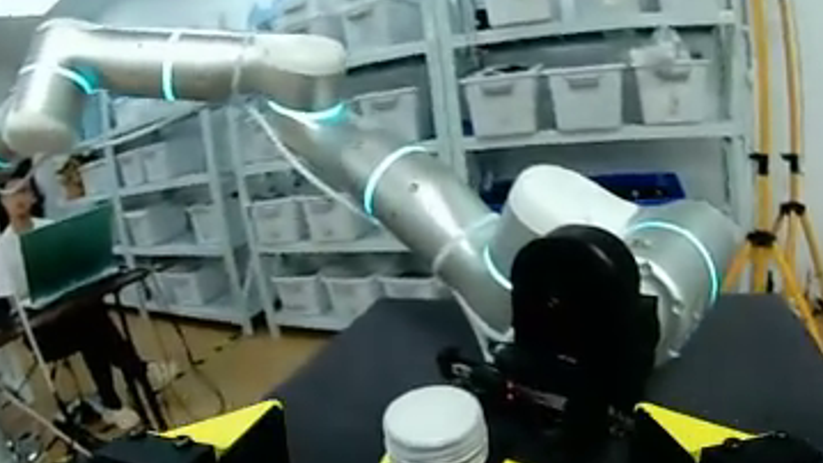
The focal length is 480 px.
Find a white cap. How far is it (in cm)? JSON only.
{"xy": [434, 425], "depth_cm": 17.4}
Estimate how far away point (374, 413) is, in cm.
49.9
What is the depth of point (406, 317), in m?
0.736
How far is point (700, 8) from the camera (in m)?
1.471
